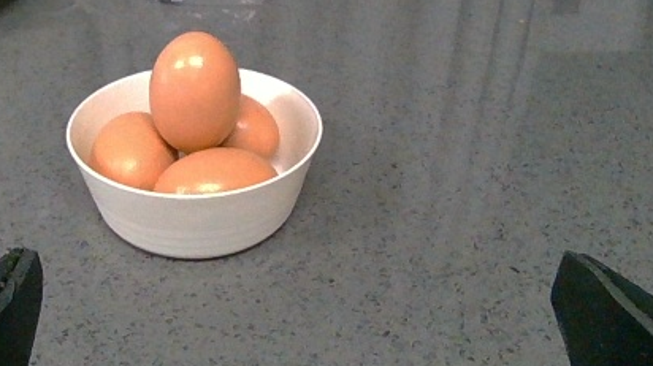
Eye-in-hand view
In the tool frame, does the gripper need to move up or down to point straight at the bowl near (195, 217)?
down
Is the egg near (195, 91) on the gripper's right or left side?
left
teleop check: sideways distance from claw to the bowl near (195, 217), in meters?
left 0.025 m
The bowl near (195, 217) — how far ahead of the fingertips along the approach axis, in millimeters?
128 mm
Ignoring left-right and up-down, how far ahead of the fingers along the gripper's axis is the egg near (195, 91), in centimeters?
17.3 cm
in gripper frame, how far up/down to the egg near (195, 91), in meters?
down 0.055 m
